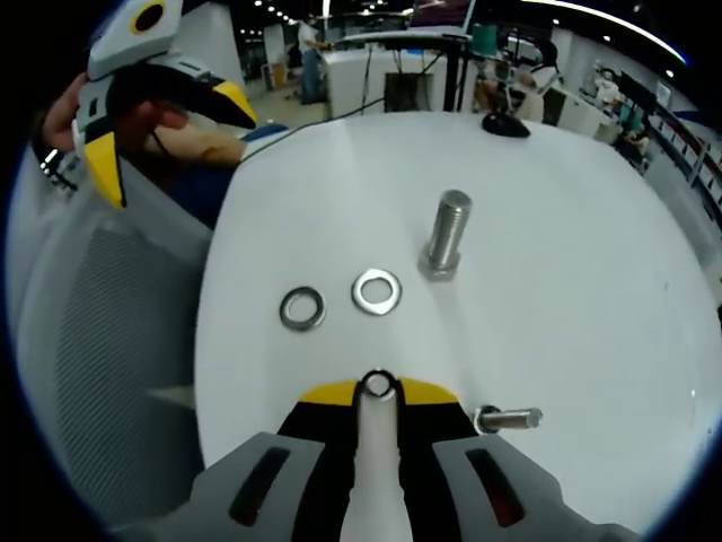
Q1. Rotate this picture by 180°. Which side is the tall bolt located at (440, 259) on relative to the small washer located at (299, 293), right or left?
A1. left

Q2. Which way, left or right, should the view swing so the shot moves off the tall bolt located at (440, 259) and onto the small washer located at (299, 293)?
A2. left

